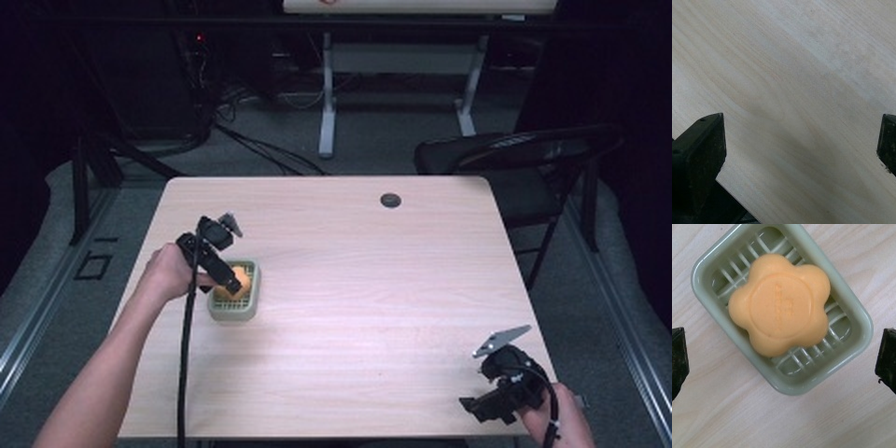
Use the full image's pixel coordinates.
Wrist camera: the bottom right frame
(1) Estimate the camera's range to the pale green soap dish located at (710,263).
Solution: 0.137 m.
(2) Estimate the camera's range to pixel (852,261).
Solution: 0.166 m.
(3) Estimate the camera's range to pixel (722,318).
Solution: 0.139 m.
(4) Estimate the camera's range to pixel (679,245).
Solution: 0.162 m.
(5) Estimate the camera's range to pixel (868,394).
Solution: 0.185 m.
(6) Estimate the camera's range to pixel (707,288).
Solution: 0.141 m.
